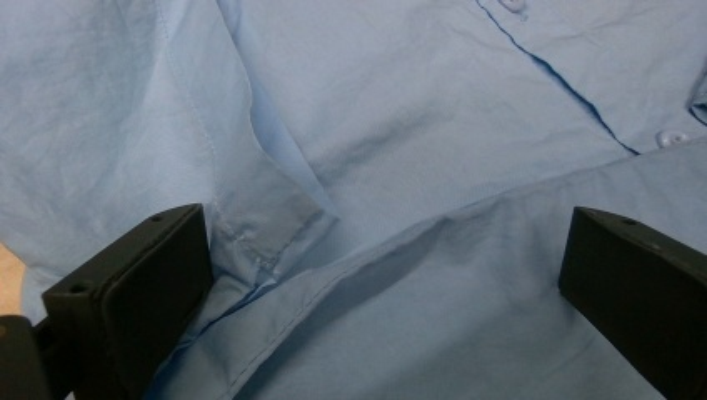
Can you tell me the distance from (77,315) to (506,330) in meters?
0.093

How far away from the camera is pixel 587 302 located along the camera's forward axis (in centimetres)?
8.7

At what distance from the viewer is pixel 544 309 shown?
0.318 ft

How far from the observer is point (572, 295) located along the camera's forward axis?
3.60 inches

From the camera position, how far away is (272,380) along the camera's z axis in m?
0.086

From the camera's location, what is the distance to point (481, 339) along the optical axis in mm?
93

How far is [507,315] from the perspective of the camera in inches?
3.80

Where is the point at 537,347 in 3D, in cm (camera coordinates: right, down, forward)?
(4.8, 3.8, 9.3)

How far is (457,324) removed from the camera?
3.73 inches

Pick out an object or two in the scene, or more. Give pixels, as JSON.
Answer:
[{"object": "blue cloth", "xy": [376, 250]}]

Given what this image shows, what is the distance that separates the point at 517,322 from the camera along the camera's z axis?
0.314 ft

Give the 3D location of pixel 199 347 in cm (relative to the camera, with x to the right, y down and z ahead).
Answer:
(-3.7, 3.5, 8.6)
